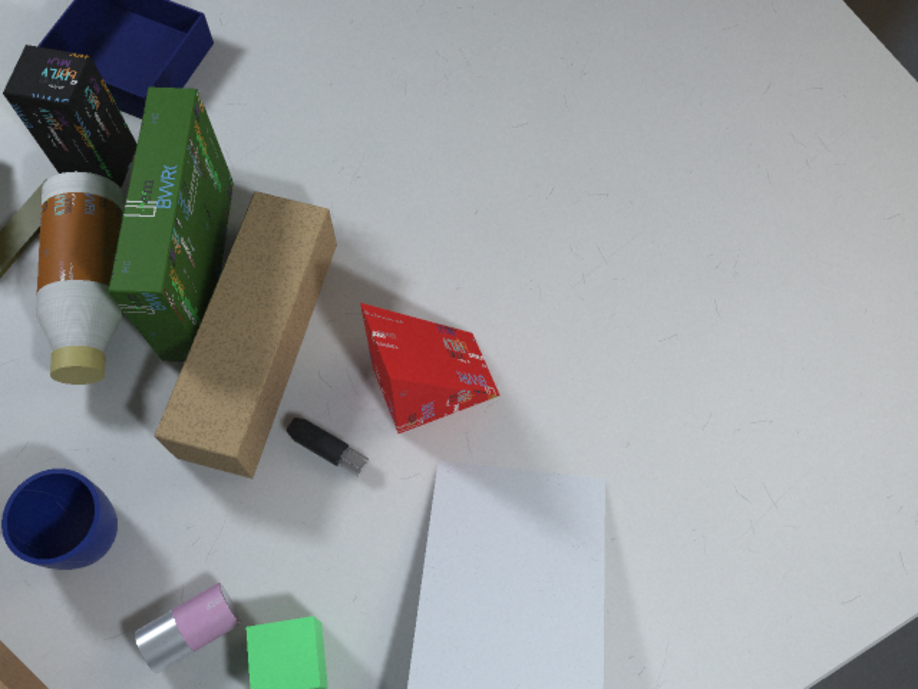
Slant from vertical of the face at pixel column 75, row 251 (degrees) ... 78°
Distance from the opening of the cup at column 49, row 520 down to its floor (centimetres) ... 3.6 centimetres
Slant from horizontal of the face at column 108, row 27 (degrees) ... 0°
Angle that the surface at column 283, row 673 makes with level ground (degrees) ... 0°
